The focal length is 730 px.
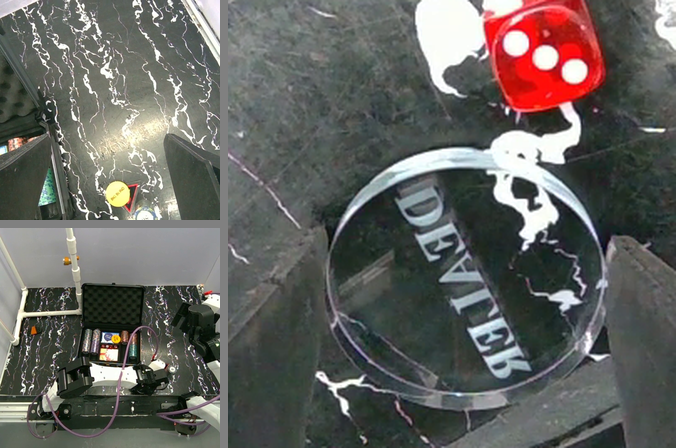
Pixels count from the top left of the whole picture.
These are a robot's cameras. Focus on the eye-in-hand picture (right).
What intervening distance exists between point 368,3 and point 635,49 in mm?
50

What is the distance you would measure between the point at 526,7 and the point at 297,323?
0.206 feet

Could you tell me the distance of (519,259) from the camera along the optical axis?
151 mm

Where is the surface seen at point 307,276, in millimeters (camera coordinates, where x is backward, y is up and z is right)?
(-126, -9, -25)

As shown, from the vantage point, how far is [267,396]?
10.2cm

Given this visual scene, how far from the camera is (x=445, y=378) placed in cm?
16.6

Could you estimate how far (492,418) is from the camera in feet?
0.567

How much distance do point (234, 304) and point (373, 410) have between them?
0.077 m

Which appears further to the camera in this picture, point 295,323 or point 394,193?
point 394,193

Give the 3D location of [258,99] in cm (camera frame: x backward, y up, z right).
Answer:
(-14.1, 2.4, -3.8)

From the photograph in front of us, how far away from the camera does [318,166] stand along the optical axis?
0.481ft

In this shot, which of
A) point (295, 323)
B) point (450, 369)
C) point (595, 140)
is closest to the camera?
point (295, 323)

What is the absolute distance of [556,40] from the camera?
0.115m

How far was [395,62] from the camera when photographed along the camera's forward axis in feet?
0.446

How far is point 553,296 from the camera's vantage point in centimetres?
15.5

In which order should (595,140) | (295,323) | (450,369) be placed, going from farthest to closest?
(450,369), (595,140), (295,323)

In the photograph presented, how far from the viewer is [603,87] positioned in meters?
0.136

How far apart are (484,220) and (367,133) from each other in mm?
29

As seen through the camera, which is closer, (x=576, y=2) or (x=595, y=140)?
(x=576, y=2)

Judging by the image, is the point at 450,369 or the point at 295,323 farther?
the point at 450,369

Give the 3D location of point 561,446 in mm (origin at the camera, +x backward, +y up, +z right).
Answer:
(-183, -55, 27)

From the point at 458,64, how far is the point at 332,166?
3.3 cm

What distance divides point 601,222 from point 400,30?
0.184 ft
